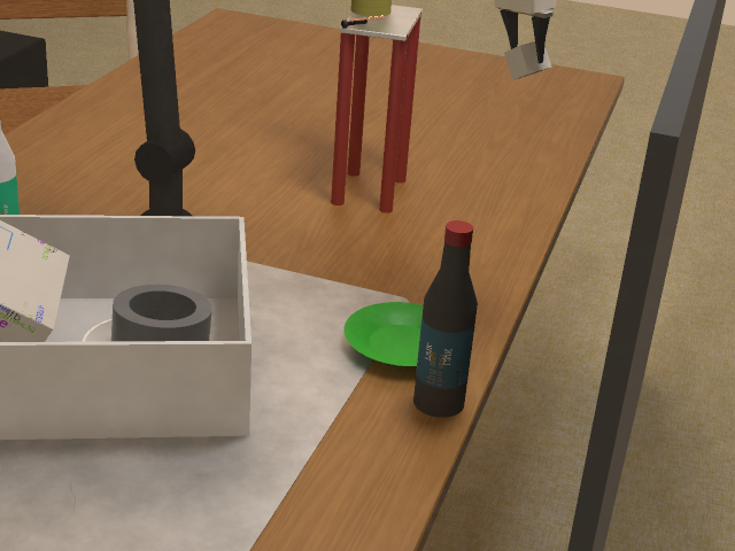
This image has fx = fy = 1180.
Relative to the camera, the cube at (525, 61) sits at a depth of 1.4 m.
In this image, the depth of the plate at (386, 332) is roughly 1.5 m.
A straight line from the cube at (525, 61) to the bottle at (447, 328) would be 0.3 m long.
